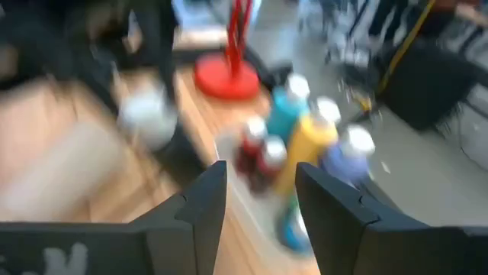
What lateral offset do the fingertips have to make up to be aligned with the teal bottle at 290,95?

right 0.051 metres

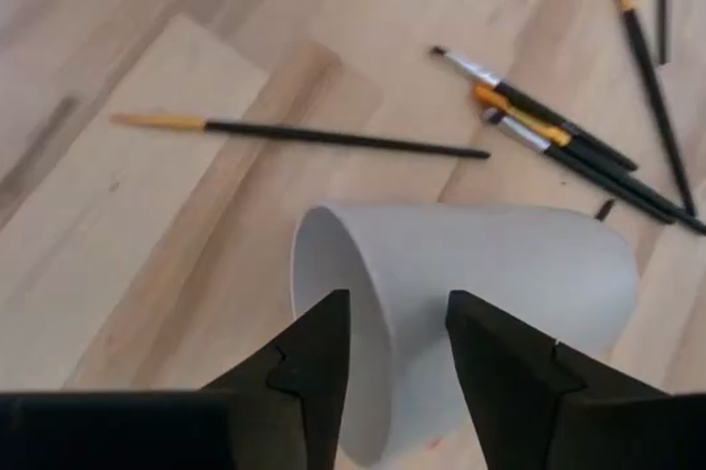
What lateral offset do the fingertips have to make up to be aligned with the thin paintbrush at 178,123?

left 0.079 metres

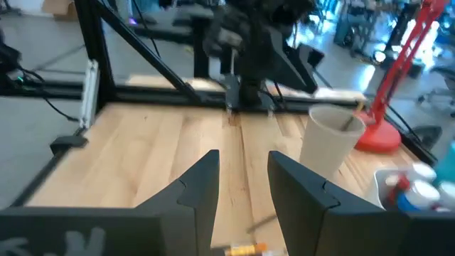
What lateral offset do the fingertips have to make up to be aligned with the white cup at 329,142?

right 0.148 metres

